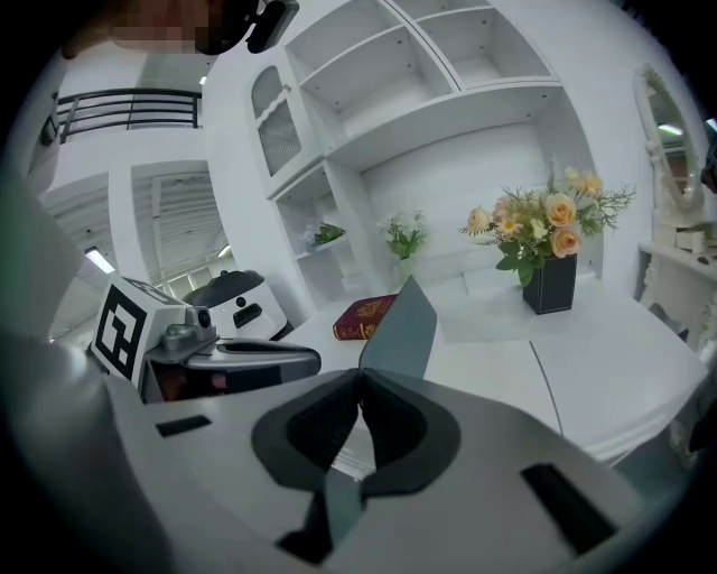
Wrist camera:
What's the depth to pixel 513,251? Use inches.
Approximately 8.8 in.
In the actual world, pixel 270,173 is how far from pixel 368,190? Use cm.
Approximately 39.0 cm.
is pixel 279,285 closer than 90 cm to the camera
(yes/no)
No.
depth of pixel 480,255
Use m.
Approximately 0.552 m.
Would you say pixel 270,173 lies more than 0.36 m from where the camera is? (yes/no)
Yes.
